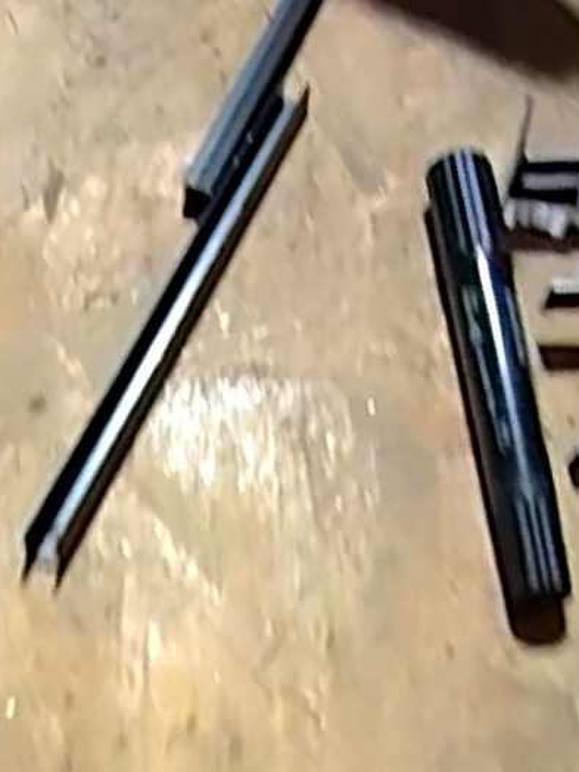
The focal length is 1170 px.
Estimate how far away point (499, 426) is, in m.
0.307
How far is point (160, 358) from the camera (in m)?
0.329
